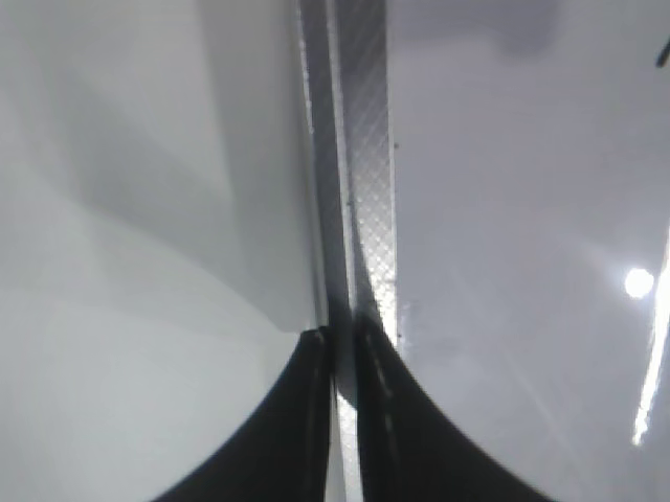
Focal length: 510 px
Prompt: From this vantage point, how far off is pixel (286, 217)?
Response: Looks like 155 millimetres.

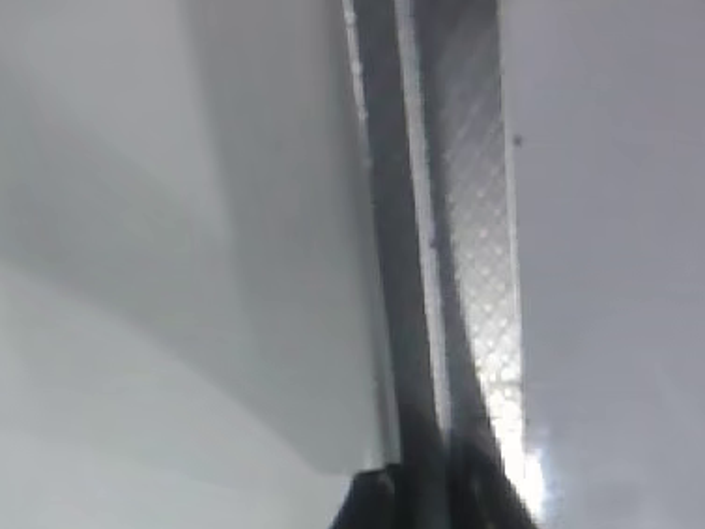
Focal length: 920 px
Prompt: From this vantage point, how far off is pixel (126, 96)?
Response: Looks like 135 millimetres.

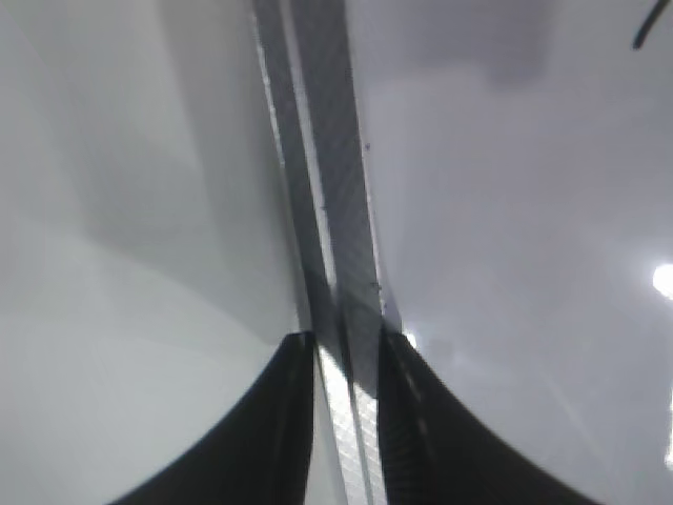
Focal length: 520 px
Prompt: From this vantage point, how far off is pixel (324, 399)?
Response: Looks like 137 millimetres.

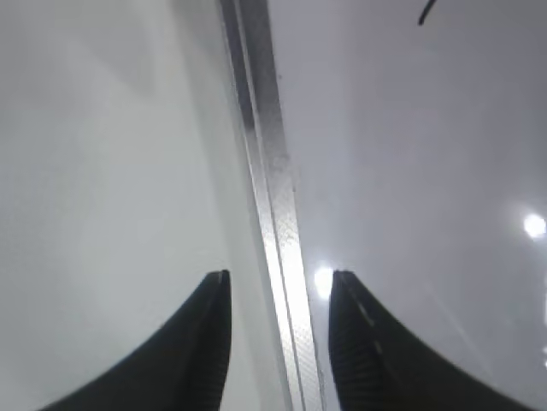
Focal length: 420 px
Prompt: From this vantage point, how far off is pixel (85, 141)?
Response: Looks like 204 millimetres.

